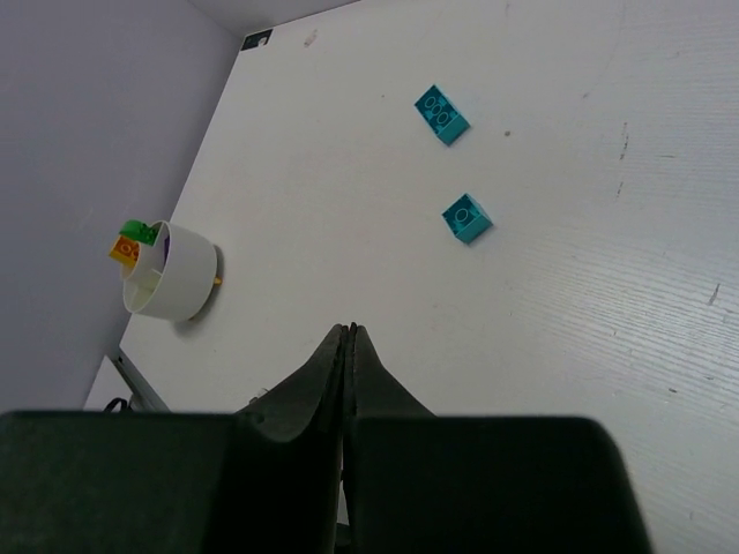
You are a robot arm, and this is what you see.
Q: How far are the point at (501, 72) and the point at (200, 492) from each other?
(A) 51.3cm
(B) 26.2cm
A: A
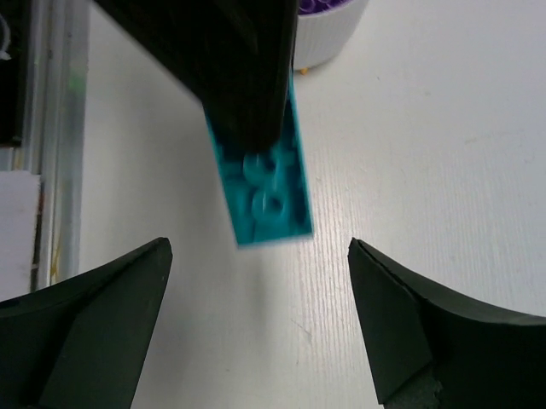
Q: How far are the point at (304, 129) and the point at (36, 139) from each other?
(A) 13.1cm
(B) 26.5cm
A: B
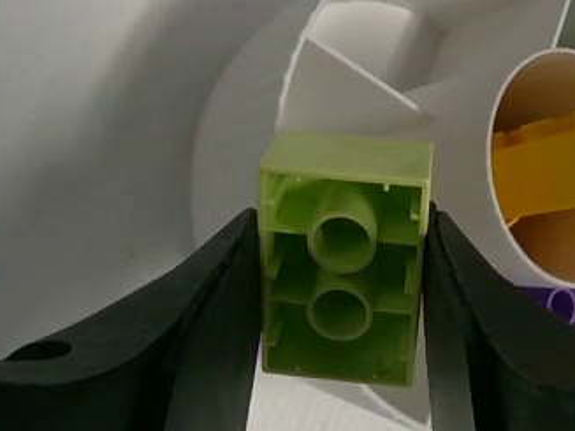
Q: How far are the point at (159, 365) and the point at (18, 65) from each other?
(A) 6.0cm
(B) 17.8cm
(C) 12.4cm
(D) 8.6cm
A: B
